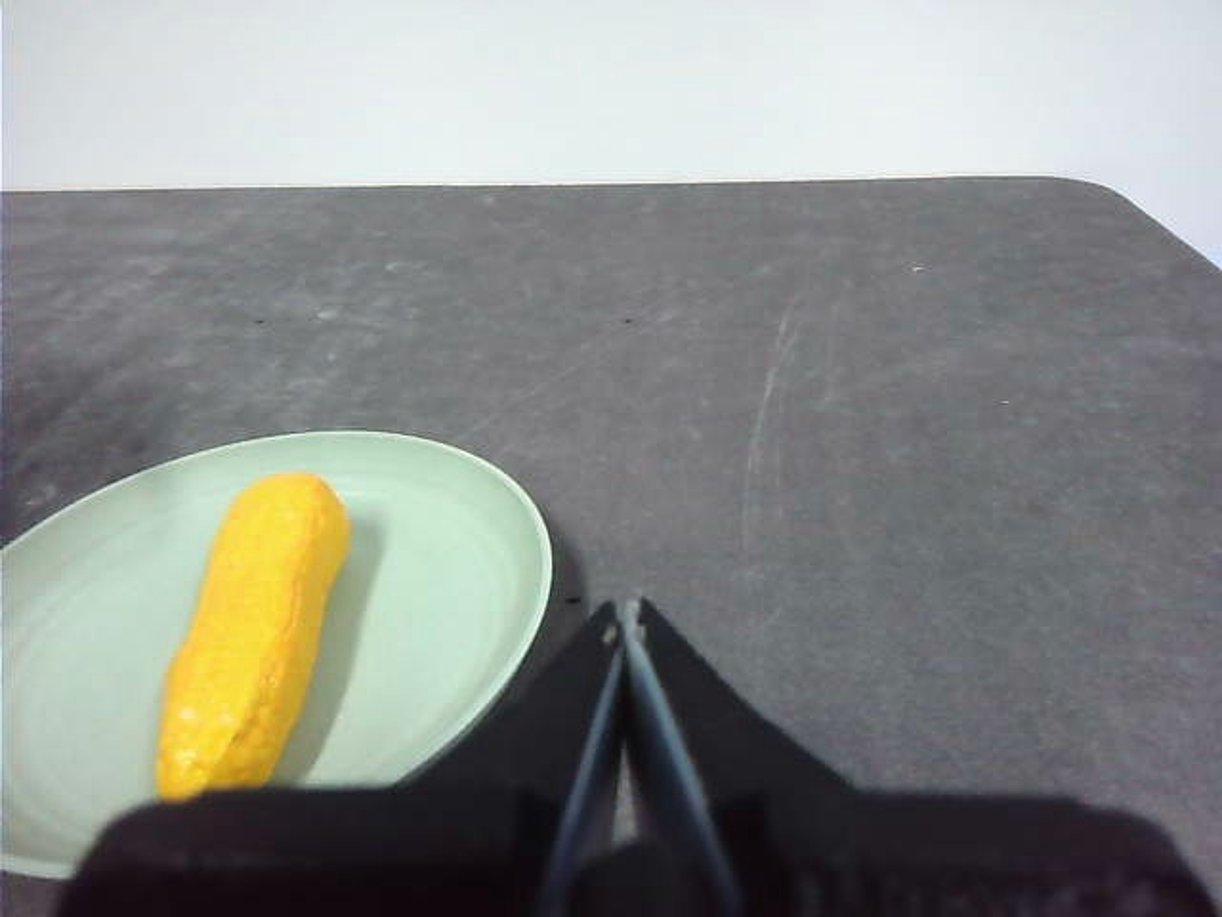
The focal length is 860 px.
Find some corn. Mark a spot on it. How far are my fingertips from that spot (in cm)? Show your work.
Where the fingertips would meet: pixel (625, 622), depth ≈ 13.4 cm
Corn: pixel (239, 669), depth ≈ 24.1 cm
Forward = object depth − fingertip depth = 24.1 − 13.4 = 10.7 cm
Right of the fingertips ≈ -10.7 cm
Down from the fingertips ≈ 3.4 cm
Total distance = √(forward² + right² + down²) = √(10.7² + (-10.7)² + 3.4²) = 15.5 cm
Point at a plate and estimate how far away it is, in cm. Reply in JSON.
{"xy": [440, 597], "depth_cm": 31.1}
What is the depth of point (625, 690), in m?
0.11
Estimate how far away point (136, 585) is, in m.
0.32
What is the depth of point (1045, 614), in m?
0.30
